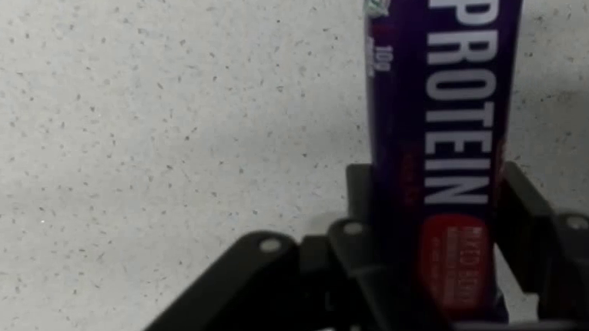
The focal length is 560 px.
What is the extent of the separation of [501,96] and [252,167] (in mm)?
193

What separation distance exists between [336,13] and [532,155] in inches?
4.96

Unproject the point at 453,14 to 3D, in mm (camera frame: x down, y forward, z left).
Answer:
(-33, 118, -34)

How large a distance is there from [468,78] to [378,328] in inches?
2.51

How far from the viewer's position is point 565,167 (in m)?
0.288

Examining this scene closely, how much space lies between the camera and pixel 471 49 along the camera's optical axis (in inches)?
4.78

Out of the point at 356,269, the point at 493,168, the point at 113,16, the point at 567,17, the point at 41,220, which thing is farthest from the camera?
the point at 41,220

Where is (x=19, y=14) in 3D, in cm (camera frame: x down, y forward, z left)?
(-7.6, 28.7, 13.7)

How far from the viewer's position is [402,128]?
0.133 meters

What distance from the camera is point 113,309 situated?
34.8 centimetres

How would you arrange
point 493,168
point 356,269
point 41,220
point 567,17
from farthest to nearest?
point 41,220, point 567,17, point 493,168, point 356,269

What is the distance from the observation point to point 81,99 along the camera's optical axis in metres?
0.301

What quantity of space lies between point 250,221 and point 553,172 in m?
0.166

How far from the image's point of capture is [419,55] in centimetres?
12.3

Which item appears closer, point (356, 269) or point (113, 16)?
point (356, 269)

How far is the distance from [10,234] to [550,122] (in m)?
0.305

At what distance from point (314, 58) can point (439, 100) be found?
159 millimetres

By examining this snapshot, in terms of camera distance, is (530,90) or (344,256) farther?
(530,90)

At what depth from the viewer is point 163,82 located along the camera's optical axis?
0.293 metres

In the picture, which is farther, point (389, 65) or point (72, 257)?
point (72, 257)

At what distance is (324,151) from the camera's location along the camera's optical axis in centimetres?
29.8

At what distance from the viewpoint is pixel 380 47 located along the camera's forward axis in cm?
12.5

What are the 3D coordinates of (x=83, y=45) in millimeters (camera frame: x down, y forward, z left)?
(-61, 290, 106)
